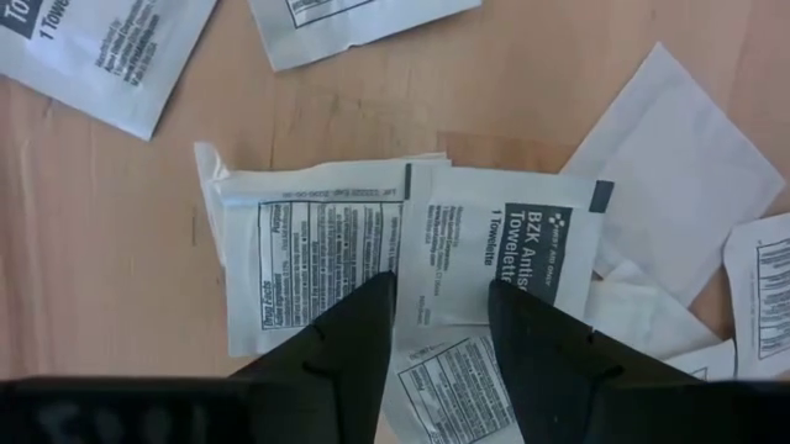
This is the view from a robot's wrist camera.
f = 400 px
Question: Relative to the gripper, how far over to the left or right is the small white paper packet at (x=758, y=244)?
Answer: right by 10.5 cm

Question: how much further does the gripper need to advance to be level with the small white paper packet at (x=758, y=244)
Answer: 2.1 cm

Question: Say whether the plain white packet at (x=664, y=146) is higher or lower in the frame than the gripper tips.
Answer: higher

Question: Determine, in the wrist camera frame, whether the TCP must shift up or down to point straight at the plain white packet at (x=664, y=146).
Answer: up

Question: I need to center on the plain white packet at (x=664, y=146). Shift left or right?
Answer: right

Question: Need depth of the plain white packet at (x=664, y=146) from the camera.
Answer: 11.5 cm

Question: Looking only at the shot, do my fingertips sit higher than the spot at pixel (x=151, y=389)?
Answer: yes

